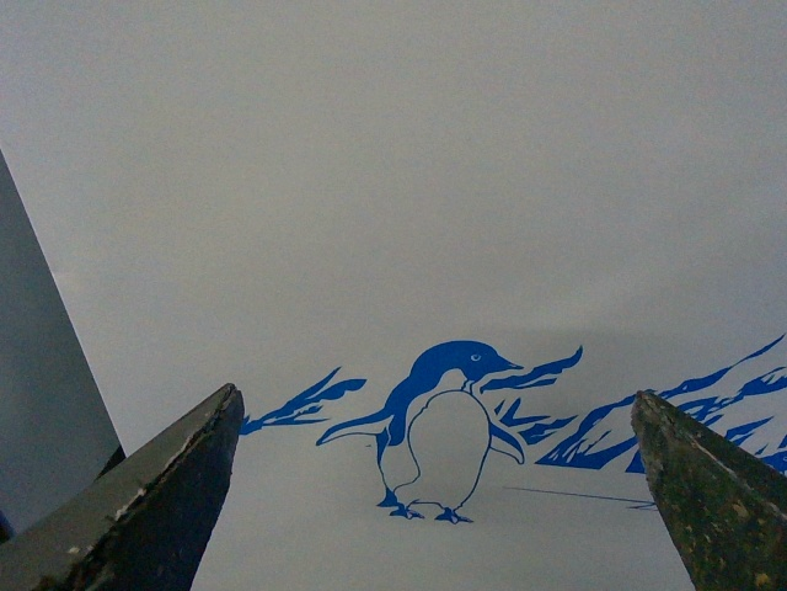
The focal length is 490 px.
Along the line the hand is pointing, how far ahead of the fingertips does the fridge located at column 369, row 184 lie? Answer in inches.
4.3 in
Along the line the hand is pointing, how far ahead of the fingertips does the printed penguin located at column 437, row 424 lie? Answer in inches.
4.0 in
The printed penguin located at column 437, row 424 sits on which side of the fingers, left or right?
right
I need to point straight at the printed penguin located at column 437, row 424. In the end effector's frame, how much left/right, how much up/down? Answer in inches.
right: 0.5 in, down: 4.0 in
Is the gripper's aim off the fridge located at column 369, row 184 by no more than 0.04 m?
yes
